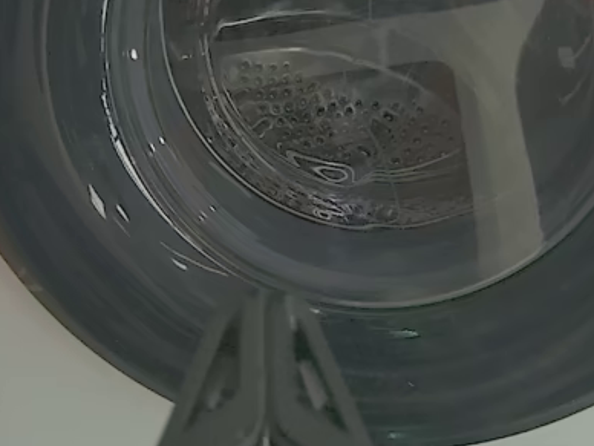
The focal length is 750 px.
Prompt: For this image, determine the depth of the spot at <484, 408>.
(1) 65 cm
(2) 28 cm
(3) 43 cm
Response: (3)

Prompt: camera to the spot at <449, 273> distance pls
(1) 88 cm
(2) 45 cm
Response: (2)

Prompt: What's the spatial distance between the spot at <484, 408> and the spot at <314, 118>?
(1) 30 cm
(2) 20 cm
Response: (2)

